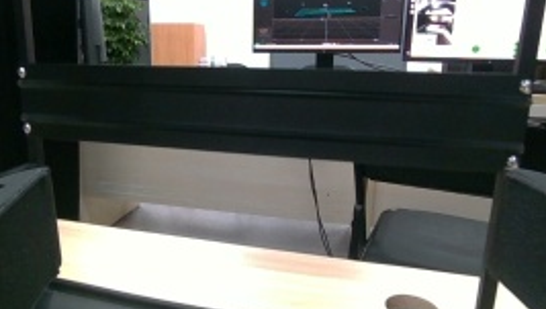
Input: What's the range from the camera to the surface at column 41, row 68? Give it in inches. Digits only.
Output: 14.0
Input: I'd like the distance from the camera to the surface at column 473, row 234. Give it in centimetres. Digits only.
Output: 121.4
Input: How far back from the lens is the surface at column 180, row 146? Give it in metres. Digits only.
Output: 0.344
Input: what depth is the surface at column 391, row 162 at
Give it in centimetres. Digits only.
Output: 31.7
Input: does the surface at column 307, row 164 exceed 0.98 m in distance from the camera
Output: yes
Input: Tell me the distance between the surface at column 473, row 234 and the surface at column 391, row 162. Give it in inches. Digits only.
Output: 40.1
